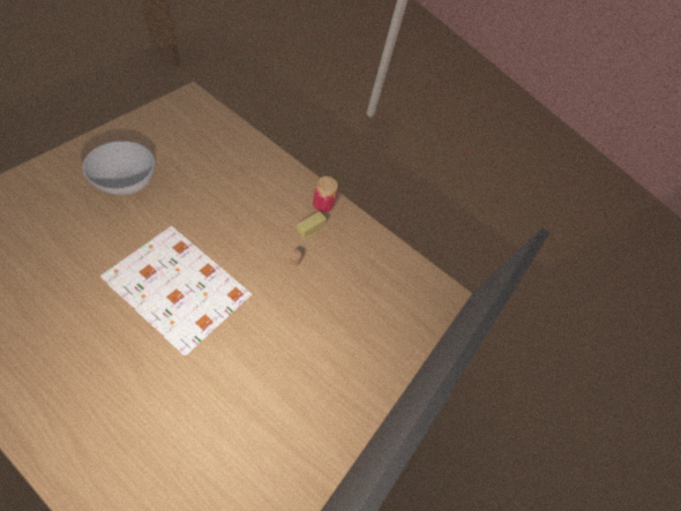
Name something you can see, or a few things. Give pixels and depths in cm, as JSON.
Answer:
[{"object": "jar", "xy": [324, 194], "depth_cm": 108.3}, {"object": "bowl", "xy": [119, 167], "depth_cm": 110.9}, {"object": "block", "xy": [311, 224], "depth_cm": 108.7}]

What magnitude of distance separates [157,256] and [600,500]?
6.027 feet

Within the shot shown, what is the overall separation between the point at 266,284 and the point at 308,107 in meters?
1.658

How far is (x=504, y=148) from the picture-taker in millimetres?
2472

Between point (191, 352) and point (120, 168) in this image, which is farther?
point (120, 168)

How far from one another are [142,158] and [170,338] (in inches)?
21.16

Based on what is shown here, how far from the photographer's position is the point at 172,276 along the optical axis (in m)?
0.980

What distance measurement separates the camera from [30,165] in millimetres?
1076

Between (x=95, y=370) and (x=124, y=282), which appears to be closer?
(x=95, y=370)

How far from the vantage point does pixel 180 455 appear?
2.590 feet

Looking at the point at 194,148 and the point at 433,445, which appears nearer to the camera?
the point at 194,148

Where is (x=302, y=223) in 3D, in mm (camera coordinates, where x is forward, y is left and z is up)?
(1084, 104, 90)

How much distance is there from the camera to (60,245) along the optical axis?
97.4 centimetres

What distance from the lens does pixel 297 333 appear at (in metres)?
0.956

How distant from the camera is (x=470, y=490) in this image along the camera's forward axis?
1431 mm

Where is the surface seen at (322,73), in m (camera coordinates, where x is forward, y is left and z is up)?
(2.546, 0.115, 1.196)

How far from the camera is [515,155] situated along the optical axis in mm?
2455

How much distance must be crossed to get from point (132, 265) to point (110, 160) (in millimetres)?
336
